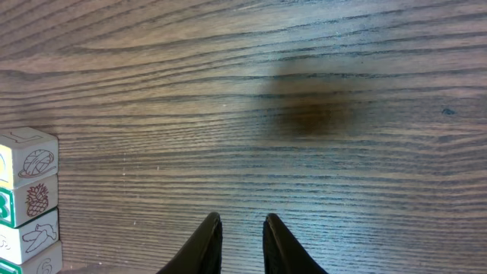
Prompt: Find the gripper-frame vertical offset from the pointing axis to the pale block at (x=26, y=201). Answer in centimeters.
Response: 3.9 cm down.

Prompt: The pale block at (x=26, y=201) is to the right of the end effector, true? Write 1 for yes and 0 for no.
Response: 0

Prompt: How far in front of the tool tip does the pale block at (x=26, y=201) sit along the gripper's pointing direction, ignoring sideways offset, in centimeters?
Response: About 6.1 cm.

